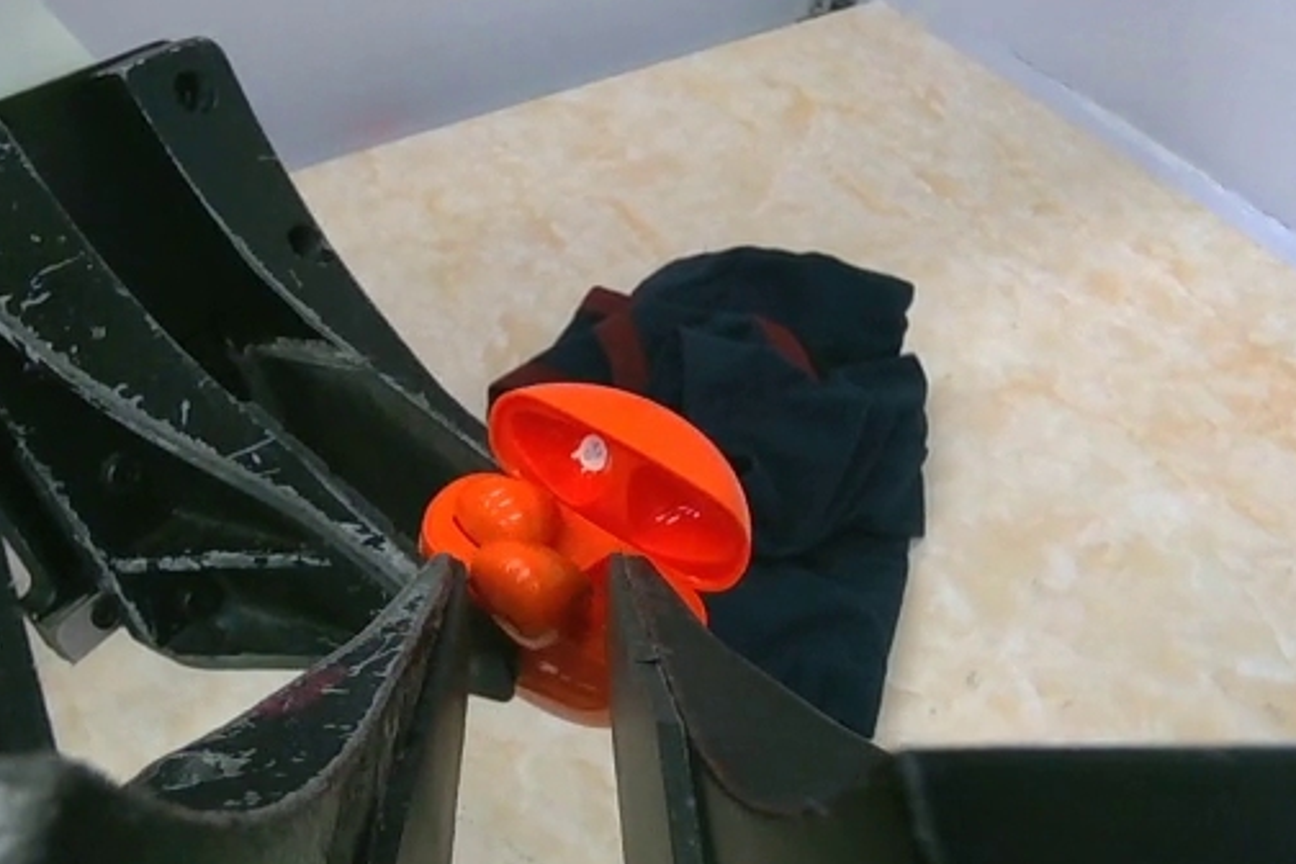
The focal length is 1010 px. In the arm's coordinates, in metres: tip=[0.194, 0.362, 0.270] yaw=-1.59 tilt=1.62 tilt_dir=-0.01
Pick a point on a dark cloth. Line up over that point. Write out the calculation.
Dark cloth: at (767, 345)
Going straight down, the gripper lands at: (545, 576)
Error right in the image ~ 0.099 m
Error up in the image ~ 0.252 m
Image right, in the arm's axes = (cos(yaw), sin(yaw)) = (cos(-1.59), sin(-1.59)) = (-0.019, -1.000)
Image up, in the arm's axes = (-sin(yaw), cos(yaw)) = (1.000, -0.019)
Move = error right * image right + error up * image up = 0.099 * (-0.019, -1.000) + 0.252 * (1.000, -0.019) = (0.250, -0.104) m
Target = tip + move = (0.194, 0.362) + (0.250, -0.104) = (0.444, 0.258) m
Length of the move = sqrt(0.250**2 + (-0.104)**2) = 0.271 m
Lined up before the move (within 0.02 m)? 0.271 >= 0.02, so no
